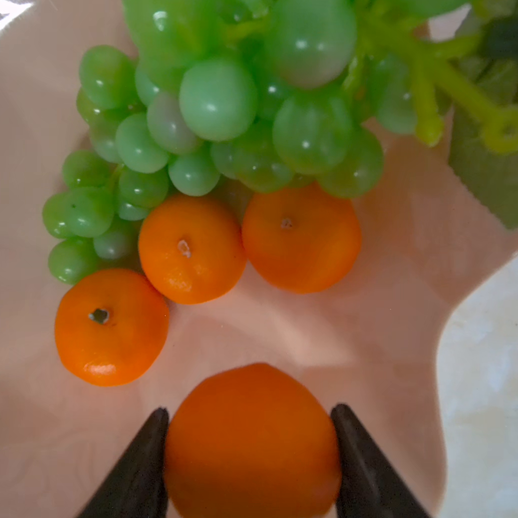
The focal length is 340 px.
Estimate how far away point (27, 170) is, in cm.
15.2
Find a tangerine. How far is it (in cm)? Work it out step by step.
Location: (252, 458)
Edge pixels: (165, 478), (335, 435)
Span in pixels = sqrt((335 - 165)^2 + (478 - 435)^2) = 175 px
True span ≈ 4.0 cm
Distance from the camera = focal length * true span / span in pixels = 340 * 4.0 / 175 = 7.8 cm
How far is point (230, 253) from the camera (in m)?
0.13
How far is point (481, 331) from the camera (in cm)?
17.0
